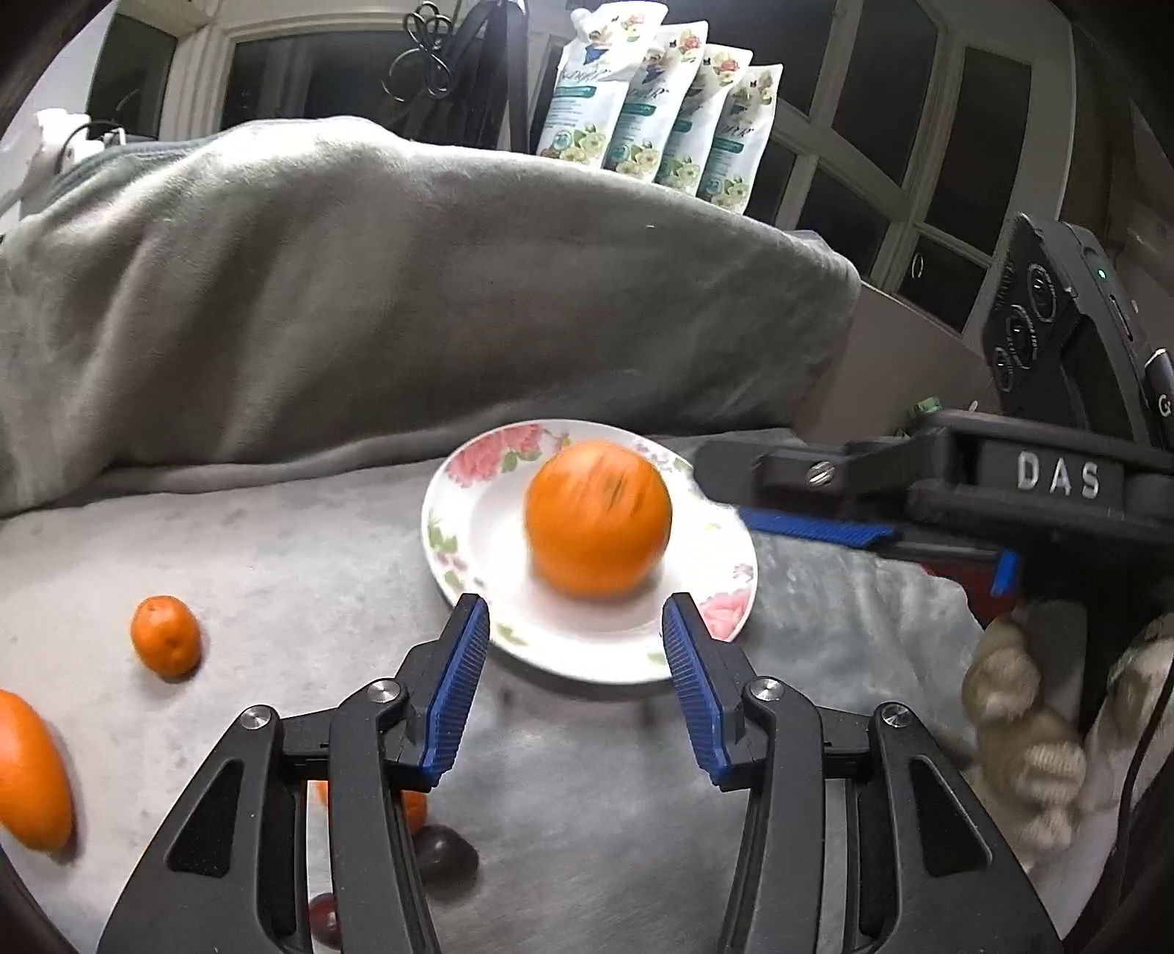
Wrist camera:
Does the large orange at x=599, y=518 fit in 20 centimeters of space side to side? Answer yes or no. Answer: Yes
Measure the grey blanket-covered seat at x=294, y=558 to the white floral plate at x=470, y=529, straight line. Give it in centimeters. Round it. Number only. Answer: 10
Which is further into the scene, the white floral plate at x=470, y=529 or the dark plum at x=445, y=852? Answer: white floral plate
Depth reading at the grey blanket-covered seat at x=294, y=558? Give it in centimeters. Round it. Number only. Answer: 20
